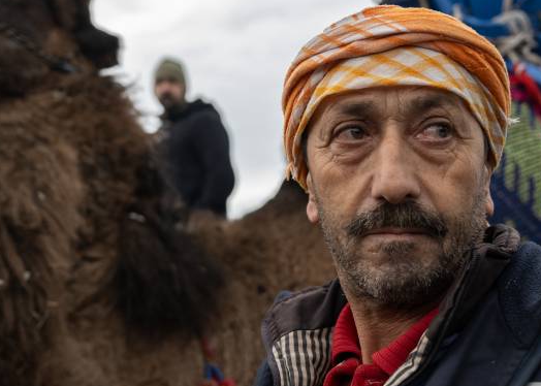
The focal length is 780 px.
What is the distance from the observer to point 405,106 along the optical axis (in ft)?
4.11

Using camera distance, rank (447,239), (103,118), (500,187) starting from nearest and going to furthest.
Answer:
(447,239) < (500,187) < (103,118)

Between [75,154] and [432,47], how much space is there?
1889 mm

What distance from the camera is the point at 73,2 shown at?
343cm

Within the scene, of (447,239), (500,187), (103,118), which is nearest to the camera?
(447,239)

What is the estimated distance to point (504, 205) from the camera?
250 centimetres

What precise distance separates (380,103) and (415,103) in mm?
57

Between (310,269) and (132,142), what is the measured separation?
0.86 meters

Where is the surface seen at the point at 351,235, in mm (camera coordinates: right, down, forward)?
(129, 68, 1239)

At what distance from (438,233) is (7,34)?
2361 mm

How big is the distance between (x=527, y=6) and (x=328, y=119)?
2168mm

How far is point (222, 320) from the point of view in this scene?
2.90 metres

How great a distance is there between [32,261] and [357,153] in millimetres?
1651

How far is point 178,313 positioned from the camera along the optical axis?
9.00ft

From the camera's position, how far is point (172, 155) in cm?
473

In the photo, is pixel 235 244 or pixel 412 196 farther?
pixel 235 244

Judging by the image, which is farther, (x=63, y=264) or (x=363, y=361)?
(x=63, y=264)

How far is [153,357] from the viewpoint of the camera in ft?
8.80

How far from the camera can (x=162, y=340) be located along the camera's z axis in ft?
8.99

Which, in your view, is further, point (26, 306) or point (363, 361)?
point (26, 306)

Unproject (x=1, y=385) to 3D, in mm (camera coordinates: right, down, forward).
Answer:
(-824, 591, 2460)

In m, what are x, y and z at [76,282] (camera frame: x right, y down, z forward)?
(-0.66, 0.30, 2.72)

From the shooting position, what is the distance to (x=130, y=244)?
281cm
